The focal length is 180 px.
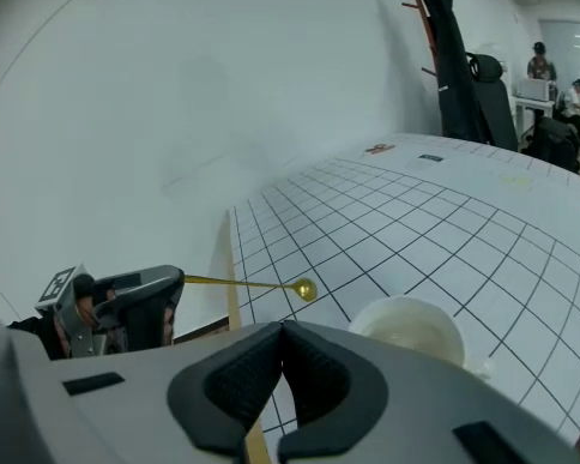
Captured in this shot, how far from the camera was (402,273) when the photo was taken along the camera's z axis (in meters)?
0.25

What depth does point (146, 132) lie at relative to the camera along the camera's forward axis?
0.56 meters

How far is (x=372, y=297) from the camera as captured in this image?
24.1 cm

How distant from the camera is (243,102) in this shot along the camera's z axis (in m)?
0.63

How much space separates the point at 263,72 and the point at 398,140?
2.224 feet

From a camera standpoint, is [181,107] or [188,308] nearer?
[181,107]

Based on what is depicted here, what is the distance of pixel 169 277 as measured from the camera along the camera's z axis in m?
0.18

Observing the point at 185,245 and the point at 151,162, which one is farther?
the point at 185,245

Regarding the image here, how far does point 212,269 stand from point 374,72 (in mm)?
1349

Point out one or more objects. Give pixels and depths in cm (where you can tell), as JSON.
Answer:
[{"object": "white cup", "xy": [406, 327], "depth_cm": 13.9}, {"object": "spoon", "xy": [251, 283]}, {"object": "coat rack", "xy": [426, 20]}]

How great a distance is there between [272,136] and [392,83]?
29.38 inches

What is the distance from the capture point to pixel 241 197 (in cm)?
80.9

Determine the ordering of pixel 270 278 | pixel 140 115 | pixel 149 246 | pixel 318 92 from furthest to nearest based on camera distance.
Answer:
pixel 149 246 > pixel 318 92 > pixel 140 115 > pixel 270 278

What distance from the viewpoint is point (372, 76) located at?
703 millimetres

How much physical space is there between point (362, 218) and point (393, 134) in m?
0.78

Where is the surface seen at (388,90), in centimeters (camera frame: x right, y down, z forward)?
(53.7, -76.2, 76.0)

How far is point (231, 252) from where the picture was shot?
48.0 centimetres

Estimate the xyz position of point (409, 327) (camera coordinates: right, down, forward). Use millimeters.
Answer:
(109, 88, 138)
